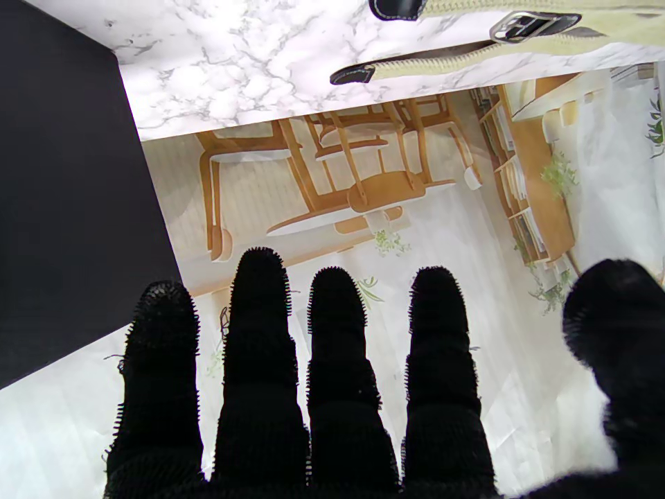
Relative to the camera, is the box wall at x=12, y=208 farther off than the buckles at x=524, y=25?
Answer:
No.
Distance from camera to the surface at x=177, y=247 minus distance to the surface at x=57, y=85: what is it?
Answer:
0.336 meters.
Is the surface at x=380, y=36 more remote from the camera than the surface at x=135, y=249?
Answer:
Yes.
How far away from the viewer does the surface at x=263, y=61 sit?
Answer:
0.279 meters.
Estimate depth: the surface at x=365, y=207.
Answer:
0.654 meters.
